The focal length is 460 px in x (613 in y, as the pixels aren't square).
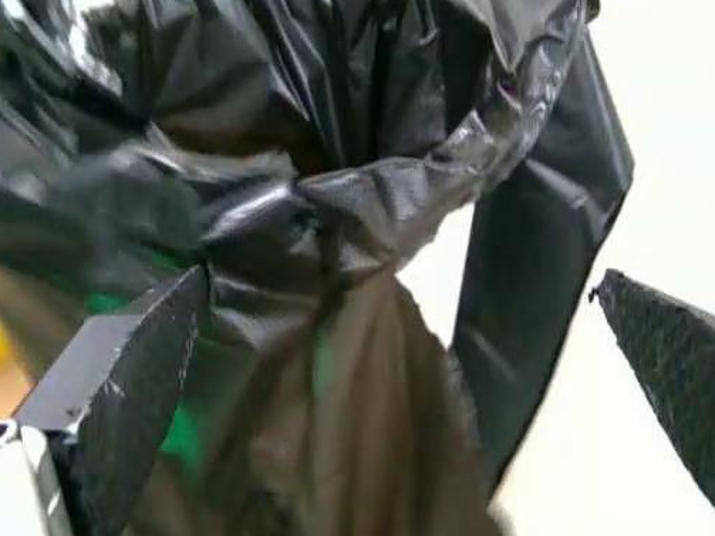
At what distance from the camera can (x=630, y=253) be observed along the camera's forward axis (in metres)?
0.387

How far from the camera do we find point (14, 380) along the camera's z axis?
0.527 m

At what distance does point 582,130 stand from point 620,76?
0.253ft

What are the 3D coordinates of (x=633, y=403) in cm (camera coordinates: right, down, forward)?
(23.3, 8.6, 39.0)

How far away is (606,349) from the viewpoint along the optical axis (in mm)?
398

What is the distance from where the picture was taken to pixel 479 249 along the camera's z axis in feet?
1.238

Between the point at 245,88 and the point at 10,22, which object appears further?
the point at 245,88

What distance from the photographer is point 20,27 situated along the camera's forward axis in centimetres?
18.8

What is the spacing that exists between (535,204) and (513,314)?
0.066m

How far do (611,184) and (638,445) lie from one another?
0.584 ft

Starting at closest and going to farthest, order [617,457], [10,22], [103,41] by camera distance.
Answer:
1. [10,22]
2. [103,41]
3. [617,457]

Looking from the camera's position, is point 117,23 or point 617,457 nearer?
point 117,23

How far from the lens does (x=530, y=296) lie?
13.87 inches

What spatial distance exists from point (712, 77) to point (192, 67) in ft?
1.285

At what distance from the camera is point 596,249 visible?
32.3 centimetres

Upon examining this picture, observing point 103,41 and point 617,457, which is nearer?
point 103,41

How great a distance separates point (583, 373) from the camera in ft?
1.325

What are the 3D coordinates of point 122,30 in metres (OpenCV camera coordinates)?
(-0.147, -0.112, 0.286)

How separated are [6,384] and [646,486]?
2.151 ft

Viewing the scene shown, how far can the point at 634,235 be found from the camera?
1.263ft

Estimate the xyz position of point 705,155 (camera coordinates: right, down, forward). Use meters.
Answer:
(0.275, -0.067, 0.364)

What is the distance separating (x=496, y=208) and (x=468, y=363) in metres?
0.097

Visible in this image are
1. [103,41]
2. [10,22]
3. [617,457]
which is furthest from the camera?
[617,457]
